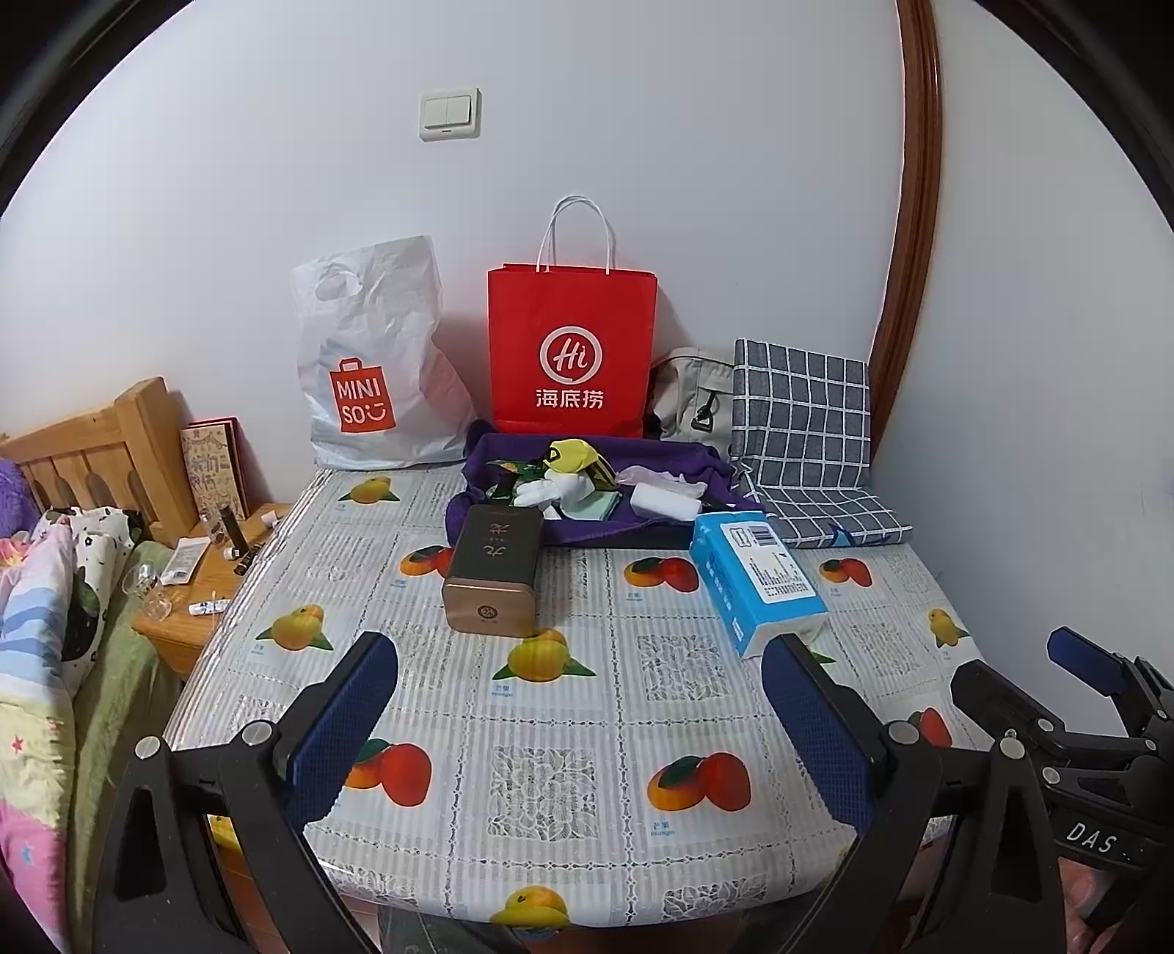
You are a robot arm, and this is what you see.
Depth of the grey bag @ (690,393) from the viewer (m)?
about 0.654 m
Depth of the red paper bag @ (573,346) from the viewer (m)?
about 0.592 m
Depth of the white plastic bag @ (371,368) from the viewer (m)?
about 0.498 m
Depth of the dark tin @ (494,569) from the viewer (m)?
about 0.389 m
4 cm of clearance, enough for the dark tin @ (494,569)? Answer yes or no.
no
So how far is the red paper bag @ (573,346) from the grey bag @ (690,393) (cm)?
about 19.4 cm
